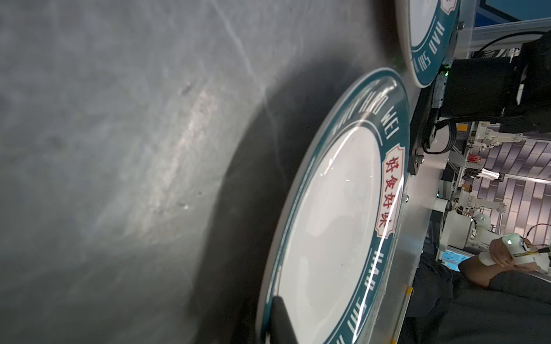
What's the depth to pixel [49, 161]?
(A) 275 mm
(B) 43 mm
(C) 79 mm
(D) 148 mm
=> B
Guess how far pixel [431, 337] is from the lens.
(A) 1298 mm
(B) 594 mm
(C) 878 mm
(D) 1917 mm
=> C
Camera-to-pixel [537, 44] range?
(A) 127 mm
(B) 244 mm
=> B
